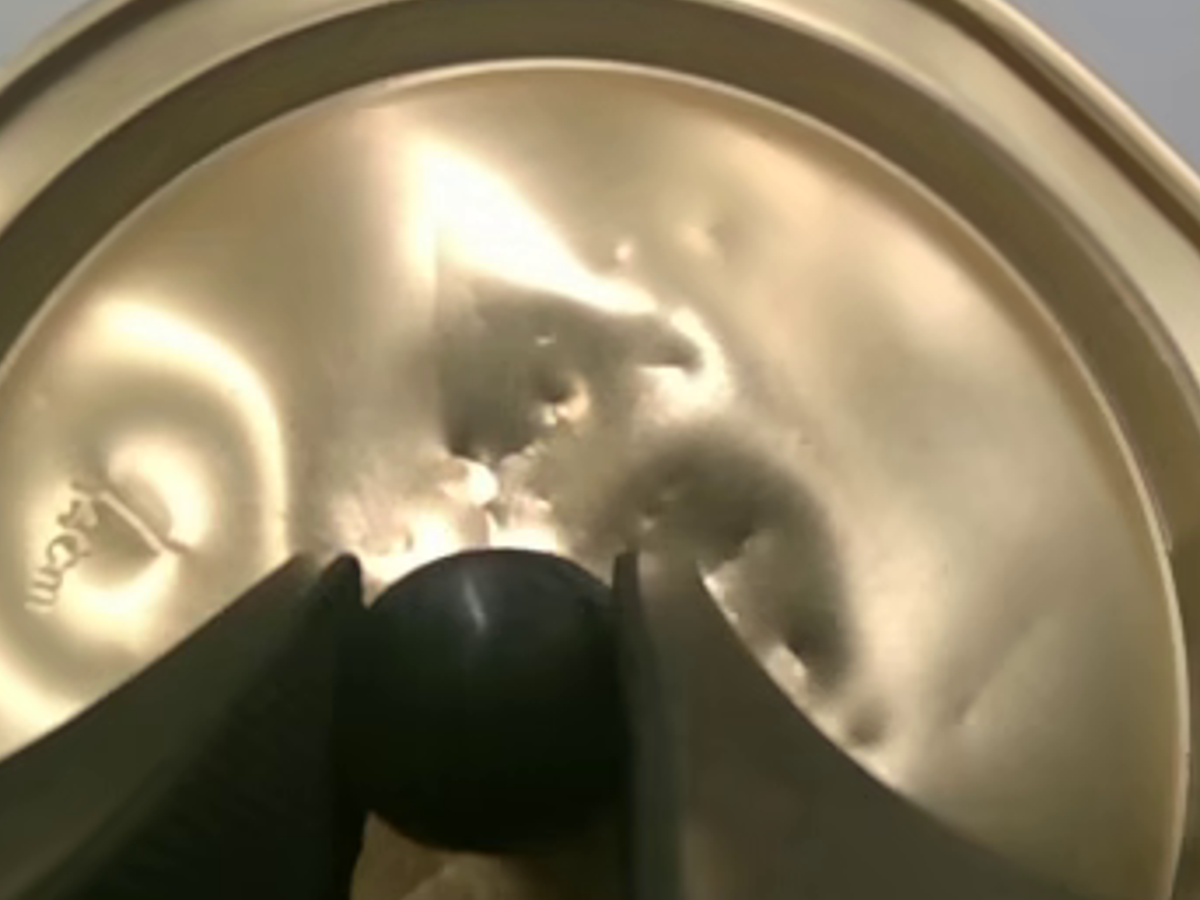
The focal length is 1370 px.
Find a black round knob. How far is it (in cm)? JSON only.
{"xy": [484, 733], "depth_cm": 11.5}
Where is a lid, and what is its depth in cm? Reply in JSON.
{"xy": [586, 215], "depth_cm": 14.6}
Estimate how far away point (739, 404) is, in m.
0.140
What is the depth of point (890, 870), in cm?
6.6
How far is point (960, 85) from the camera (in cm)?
14.0
